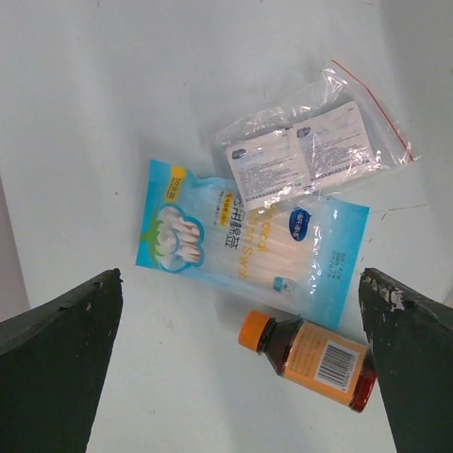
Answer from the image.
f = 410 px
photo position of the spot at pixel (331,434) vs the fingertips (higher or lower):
lower
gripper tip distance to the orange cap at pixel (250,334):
16.2 centimeters
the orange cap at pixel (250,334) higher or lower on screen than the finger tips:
lower
